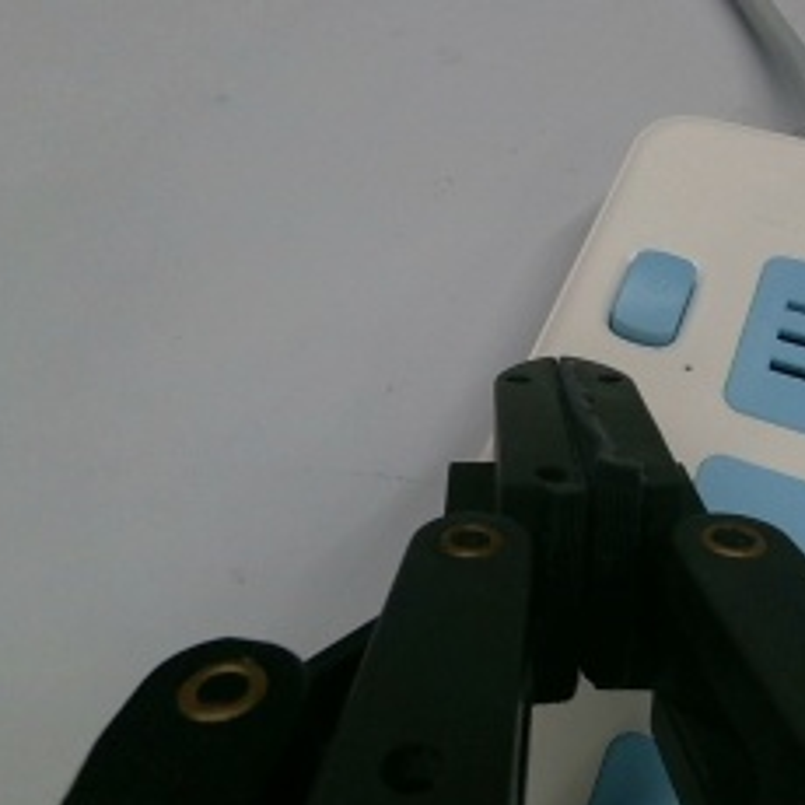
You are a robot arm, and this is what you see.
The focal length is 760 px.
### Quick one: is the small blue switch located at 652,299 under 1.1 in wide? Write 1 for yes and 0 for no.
1

